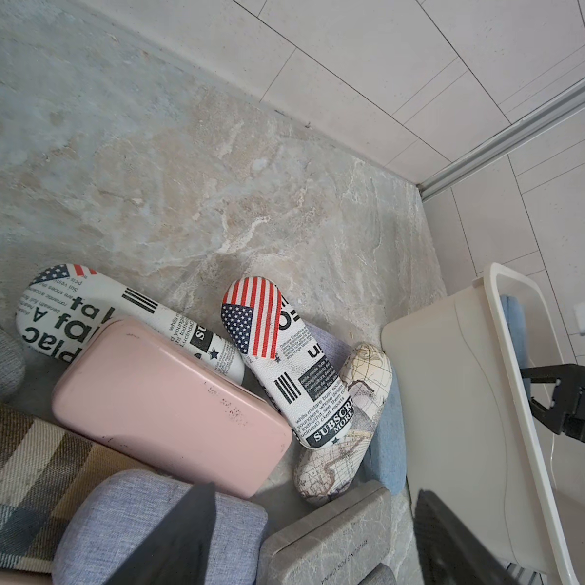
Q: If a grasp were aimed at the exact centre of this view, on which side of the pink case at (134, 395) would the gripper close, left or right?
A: right
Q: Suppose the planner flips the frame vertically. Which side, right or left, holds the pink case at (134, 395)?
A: left
